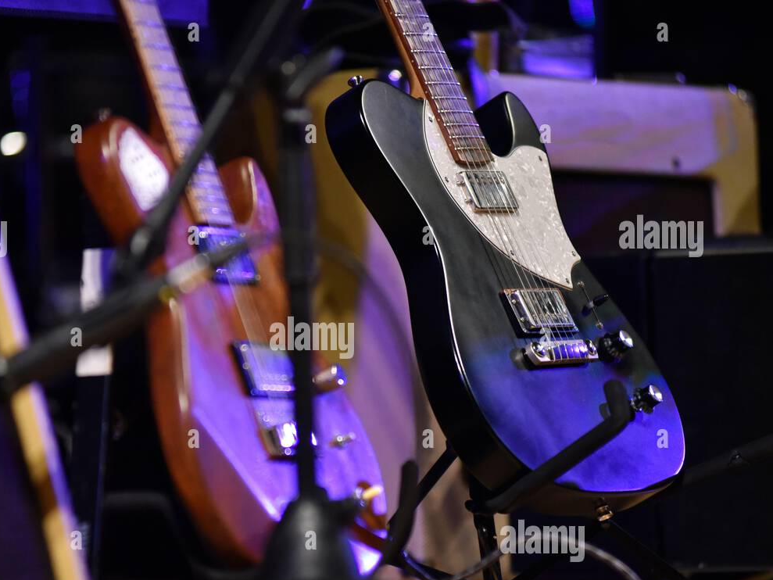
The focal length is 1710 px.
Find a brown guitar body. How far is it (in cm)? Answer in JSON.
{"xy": [213, 368], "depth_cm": 133.0}
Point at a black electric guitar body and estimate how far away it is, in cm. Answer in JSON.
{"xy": [505, 307], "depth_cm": 138.7}
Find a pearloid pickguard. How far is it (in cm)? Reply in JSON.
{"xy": [520, 225], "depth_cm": 145.3}
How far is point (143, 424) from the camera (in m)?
1.56
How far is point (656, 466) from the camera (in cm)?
139.4
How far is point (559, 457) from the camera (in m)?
1.30
